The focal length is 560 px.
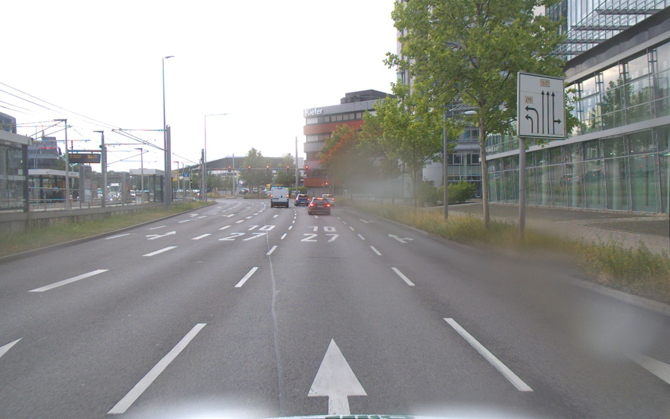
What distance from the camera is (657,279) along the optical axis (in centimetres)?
907

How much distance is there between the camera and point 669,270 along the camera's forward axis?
29.1 ft

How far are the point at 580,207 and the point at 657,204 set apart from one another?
8671 mm

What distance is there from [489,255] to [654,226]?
7335 millimetres

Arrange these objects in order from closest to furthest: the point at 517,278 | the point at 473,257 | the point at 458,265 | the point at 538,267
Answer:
the point at 517,278 → the point at 538,267 → the point at 458,265 → the point at 473,257

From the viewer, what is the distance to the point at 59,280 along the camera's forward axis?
35.3 ft

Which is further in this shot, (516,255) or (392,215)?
(392,215)

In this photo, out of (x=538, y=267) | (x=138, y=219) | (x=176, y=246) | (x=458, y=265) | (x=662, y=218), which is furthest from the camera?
(x=138, y=219)

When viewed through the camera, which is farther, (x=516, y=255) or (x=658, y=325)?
(x=516, y=255)

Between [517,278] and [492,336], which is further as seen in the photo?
[517,278]

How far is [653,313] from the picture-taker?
26.4 ft

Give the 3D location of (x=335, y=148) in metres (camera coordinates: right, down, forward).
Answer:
(-0.58, -7.23, 73.92)

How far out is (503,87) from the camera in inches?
774

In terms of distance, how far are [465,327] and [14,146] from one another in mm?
20413

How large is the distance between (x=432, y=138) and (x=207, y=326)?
32.0 metres

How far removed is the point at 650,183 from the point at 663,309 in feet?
79.9

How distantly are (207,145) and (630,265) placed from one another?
6901 cm

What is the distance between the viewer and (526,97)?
629 inches

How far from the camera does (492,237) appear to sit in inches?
729

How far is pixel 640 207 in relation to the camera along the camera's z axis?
97.1 ft

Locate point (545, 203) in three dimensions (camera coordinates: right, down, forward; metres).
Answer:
(15.39, -0.17, 42.36)

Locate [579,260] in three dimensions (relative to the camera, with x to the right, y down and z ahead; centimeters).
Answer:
(514, 111, 1209)

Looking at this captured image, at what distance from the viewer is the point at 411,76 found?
18677mm
